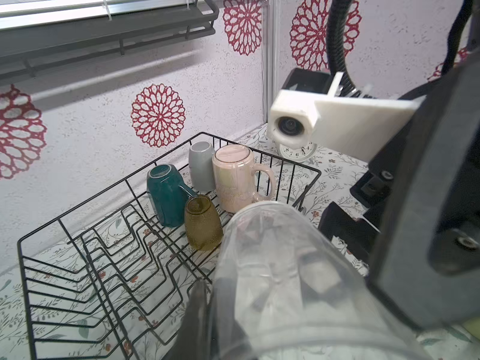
Operator: Which horizontal direction in the frame leads the dish rack at (107, 284) to the pink mug at (235, 168)? Format: JSON
Robot: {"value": "right"}
Operator: Taking the dish rack at (107, 284) as the reference point, is the amber tumbler to the right or to the left in the picture? Format: JSON
Robot: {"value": "right"}
Operator: Quick check: is the amber tumbler too wide for fingers that open to 0.11 meters? Format: JSON
Robot: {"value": false}
